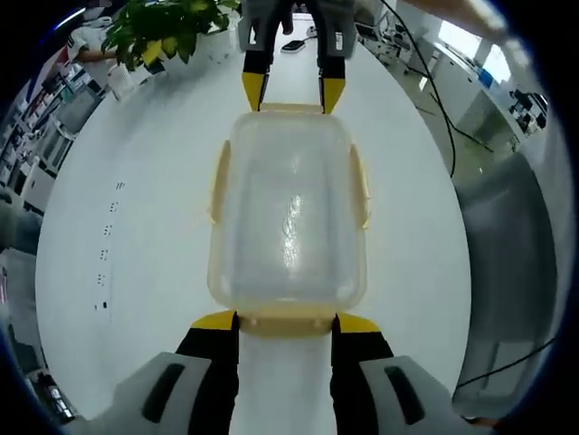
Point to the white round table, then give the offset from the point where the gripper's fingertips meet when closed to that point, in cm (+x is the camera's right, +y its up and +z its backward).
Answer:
[154, 227], offset (-17.8, 4.7, -9.4)

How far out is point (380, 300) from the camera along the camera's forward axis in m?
0.187

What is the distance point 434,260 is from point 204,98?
0.495 metres

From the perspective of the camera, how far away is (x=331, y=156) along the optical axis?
195 mm

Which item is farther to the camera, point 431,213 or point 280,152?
point 431,213

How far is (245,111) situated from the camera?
28.4cm

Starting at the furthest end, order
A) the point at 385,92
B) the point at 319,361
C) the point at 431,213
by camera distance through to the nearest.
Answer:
the point at 385,92 → the point at 431,213 → the point at 319,361

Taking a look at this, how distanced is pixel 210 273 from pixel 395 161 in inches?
11.72

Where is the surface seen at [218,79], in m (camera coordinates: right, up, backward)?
(-0.159, 0.341, -0.333)

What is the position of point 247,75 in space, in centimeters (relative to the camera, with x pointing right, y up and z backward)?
(-3.4, 13.2, -12.9)

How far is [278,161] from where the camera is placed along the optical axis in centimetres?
19.0

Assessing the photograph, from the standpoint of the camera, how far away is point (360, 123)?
10.74 inches

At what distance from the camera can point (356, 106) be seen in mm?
289

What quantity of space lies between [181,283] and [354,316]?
192 millimetres

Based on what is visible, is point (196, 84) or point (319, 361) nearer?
point (319, 361)

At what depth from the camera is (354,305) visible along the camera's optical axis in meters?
0.187

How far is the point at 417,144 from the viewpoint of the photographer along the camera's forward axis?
0.262 metres
